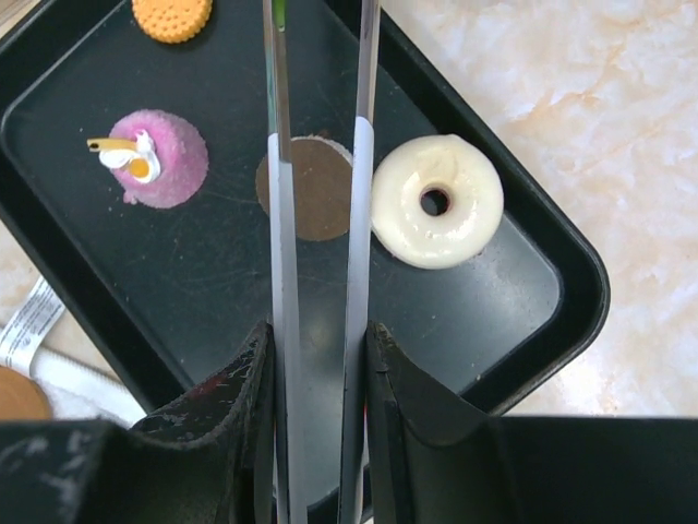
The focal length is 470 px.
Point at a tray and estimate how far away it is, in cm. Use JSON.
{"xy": [156, 273], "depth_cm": 28.7}
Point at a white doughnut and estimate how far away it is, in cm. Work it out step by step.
Pixel: (435, 163)
Opposite edges: (437, 135), (437, 268)
Size in the image = 268 - 135 = 133 px
Real size ≈ 6.7 cm
Depth = focal length * real size / size in the image = 470 * 6.7 / 133 = 23.7 cm
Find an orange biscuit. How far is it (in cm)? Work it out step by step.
Pixel: (179, 22)
Opposite edges: (137, 21), (206, 21)
Size in the image = 206 - 137 = 69 px
Real size ≈ 4.1 cm
Depth = focal length * real size / size in the image = 470 * 4.1 / 69 = 27.9 cm
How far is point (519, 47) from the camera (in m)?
0.265
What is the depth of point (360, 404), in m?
0.130
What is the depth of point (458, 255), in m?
0.240
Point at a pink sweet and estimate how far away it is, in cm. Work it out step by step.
Pixel: (182, 153)
Opposite edges: (158, 110), (158, 207)
Size in the image = 207 - 110 = 97 px
Real size ≈ 5.5 cm
Depth = focal length * real size / size in the image = 470 * 5.5 / 97 = 26.6 cm
